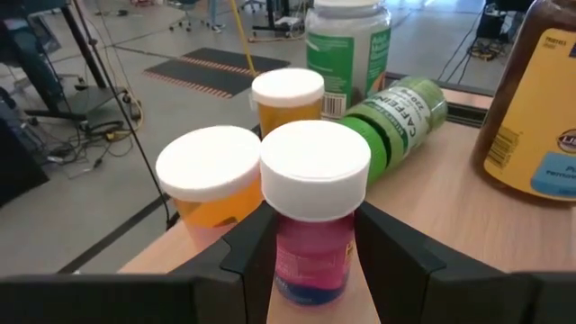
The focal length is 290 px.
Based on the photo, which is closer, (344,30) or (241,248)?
(241,248)

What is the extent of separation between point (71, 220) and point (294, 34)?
11.762ft

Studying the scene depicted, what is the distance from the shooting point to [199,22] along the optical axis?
193.66 inches

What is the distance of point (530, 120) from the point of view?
0.150 m

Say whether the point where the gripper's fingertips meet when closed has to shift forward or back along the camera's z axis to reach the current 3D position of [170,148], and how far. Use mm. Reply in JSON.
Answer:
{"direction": "forward", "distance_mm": 19}

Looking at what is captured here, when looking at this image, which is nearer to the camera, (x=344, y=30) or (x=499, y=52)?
(x=344, y=30)

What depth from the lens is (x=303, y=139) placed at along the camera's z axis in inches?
4.26

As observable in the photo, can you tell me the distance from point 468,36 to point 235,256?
457.5cm

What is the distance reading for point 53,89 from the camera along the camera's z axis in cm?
229.3

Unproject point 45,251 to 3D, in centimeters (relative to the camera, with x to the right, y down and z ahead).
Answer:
(-118.7, 42.0, 139.6)

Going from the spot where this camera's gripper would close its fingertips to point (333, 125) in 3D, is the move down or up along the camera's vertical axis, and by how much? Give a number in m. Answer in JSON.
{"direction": "up", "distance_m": 0.034}

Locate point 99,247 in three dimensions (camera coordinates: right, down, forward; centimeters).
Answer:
(-92.4, 39.8, 139.7)

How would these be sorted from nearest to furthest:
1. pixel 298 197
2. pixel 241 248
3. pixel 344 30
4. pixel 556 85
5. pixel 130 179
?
pixel 241 248
pixel 298 197
pixel 556 85
pixel 344 30
pixel 130 179

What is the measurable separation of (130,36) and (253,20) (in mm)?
1818

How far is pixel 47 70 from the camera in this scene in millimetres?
2214

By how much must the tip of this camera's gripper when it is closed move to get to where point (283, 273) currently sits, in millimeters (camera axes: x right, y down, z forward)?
(-13, 27, 14)

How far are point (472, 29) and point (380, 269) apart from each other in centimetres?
489.4

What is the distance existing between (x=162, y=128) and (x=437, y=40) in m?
3.410

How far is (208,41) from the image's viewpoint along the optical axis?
410.3 cm

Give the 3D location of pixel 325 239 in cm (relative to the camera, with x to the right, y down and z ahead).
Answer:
(1.3, 2.7, 10.6)

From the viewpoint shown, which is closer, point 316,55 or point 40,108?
point 316,55

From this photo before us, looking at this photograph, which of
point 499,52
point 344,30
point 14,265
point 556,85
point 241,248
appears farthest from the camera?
point 499,52

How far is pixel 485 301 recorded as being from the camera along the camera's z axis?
4.4cm

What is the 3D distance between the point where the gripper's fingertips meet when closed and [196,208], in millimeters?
48

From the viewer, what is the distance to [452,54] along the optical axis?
3199mm

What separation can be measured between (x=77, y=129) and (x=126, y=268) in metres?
2.680

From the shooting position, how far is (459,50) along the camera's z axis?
129.49 inches
